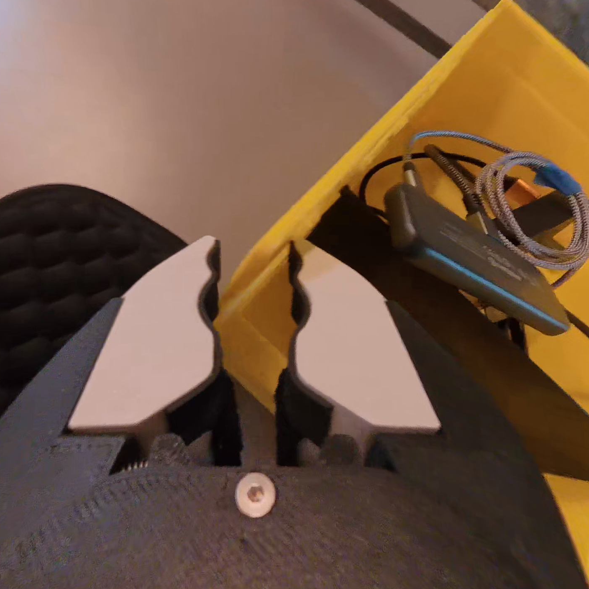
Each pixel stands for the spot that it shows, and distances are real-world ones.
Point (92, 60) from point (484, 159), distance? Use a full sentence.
Taking depth into account, point (92, 60) and point (484, 159) are 31.2 cm apart.
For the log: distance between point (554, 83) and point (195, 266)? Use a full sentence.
The distance separating point (554, 83) and point (195, 266) is roughly 29.6 cm.
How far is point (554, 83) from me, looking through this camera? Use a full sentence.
Point (554, 83) appears at a camera distance of 25.0 cm.
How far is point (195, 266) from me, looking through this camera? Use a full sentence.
Point (195, 266) sits 10.4 cm from the camera.
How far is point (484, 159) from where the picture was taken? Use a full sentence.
From where the picture was taken, point (484, 159) is about 29.7 cm away.
